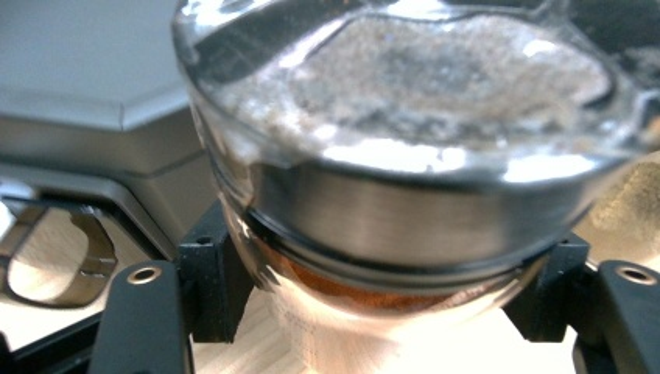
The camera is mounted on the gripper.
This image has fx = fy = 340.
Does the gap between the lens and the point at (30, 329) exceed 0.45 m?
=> No.
